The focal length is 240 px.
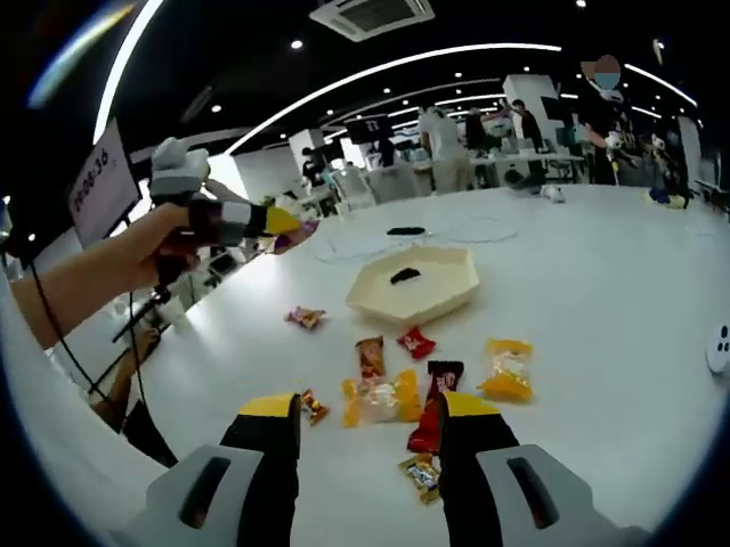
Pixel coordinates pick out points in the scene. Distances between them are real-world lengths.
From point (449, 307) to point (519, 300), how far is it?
0.101 meters

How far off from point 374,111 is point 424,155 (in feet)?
13.330

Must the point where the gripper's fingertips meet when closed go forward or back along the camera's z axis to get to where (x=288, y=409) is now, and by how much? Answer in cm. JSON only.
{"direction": "back", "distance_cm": 4.1}

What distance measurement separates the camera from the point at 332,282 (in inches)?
19.87

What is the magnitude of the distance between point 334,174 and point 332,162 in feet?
5.663

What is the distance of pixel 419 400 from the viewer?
0.200m

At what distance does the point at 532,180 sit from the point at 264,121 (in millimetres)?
5058

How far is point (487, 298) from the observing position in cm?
30.9

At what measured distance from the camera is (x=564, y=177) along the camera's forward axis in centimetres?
246.8

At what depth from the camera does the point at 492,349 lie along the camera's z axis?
22.0 centimetres

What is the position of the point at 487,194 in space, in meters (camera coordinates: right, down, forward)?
(0.467, -0.348, 0.827)

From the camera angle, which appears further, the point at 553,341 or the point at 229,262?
the point at 229,262

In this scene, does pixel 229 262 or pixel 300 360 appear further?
pixel 229 262

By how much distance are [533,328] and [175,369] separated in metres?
0.618

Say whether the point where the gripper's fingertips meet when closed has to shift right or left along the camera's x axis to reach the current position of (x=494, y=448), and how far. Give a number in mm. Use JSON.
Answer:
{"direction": "right", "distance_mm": 25}

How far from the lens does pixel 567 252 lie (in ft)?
1.083

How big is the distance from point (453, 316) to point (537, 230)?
345mm

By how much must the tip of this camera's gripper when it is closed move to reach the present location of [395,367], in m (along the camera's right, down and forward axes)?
(0.017, 0.039, 0.126)

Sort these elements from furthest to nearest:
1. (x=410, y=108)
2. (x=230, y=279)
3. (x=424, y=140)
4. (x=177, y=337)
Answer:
(x=410, y=108) > (x=424, y=140) > (x=230, y=279) > (x=177, y=337)

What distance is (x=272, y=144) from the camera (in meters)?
4.928

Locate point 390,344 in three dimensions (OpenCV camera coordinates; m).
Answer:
(0.026, 0.077, 0.289)

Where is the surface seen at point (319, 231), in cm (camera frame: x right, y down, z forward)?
(-21.0, -21.5, 100.2)

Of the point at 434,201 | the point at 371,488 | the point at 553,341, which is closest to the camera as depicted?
the point at 371,488

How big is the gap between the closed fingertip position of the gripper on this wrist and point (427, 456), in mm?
92

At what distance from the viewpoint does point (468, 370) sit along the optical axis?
0.219 metres

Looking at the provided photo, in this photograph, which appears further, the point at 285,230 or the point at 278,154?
the point at 278,154

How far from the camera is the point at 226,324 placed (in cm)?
47.4
